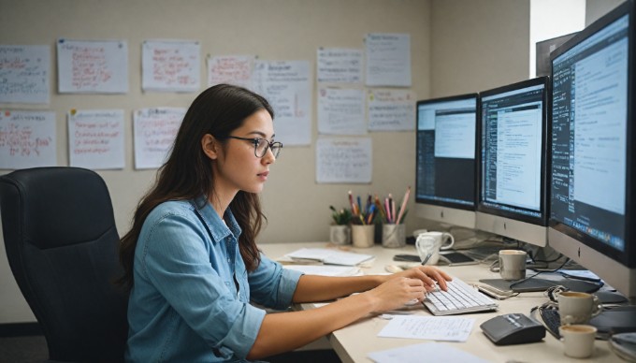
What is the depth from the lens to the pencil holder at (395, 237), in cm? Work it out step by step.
Edge pixels: (381, 236), (406, 236)
Physical size across the line of sight ≈ 10.2 cm
Apparent size = 406 − 381 = 25 px
Focal length ≈ 620 px
Depth = focal length × physical size ÷ apparent size = 620 × 10.2 ÷ 25 = 253.0 cm
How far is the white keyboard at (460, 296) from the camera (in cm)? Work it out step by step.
Edge pixels: (424, 307), (494, 300)
Physical size across the line of sight ≈ 17.0 cm
Apparent size = √((494 − 424)² + (307 − 300)²) = 70 px
Depth = focal length × physical size ÷ apparent size = 620 × 17.0 ÷ 70 = 150.6 cm
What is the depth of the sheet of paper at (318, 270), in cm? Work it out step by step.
Edge pixels: (284, 267), (360, 272)
Physical size across the line of sight ≈ 25.8 cm
Apparent size = √((360 − 284)² + (272 − 267)²) = 76 px
Depth = focal length × physical size ÷ apparent size = 620 × 25.8 ÷ 76 = 210.5 cm
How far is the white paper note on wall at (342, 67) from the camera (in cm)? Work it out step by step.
Edge pixels: (316, 65), (363, 65)
Physical size across the line of sight ≈ 22.2 cm
Apparent size = 363 − 316 = 47 px
Depth = focal length × physical size ÷ apparent size = 620 × 22.2 ÷ 47 = 292.9 cm
